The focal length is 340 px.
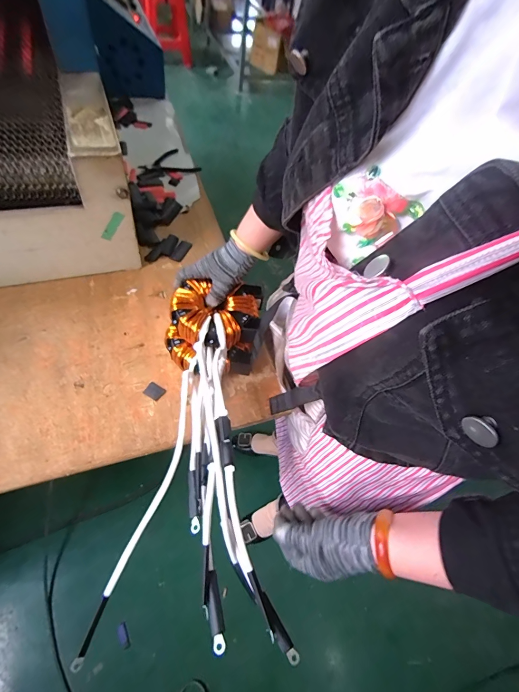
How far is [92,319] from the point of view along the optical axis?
60.5 cm

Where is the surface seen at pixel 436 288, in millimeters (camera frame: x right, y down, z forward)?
(88, -29, 169)

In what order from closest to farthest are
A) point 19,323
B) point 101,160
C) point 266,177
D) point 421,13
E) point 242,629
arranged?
point 421,13
point 266,177
point 101,160
point 19,323
point 242,629

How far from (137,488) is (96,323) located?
73.5 centimetres

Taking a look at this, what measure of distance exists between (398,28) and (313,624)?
1.381m

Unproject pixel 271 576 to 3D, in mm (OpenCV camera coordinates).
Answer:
(39, 776, 1149)

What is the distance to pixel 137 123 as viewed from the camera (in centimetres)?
99.8

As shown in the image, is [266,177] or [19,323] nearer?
[266,177]

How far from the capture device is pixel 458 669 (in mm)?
994

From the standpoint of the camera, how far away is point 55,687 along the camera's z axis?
0.920 m

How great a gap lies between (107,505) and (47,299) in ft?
2.524

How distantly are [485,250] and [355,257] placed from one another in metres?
0.089

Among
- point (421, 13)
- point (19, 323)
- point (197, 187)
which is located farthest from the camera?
point (197, 187)

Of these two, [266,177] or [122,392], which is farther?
[122,392]

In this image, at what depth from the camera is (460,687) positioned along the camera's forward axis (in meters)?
0.953

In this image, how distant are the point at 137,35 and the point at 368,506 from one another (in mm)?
1404

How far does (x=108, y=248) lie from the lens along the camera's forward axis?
0.621m

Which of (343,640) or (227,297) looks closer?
(227,297)

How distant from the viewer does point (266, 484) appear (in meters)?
1.159

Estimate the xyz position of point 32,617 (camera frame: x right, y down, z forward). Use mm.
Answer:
(-619, 739, 931)

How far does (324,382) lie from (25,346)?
20.56 inches

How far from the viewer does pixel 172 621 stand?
0.954 meters

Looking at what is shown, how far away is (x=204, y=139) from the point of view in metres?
2.385
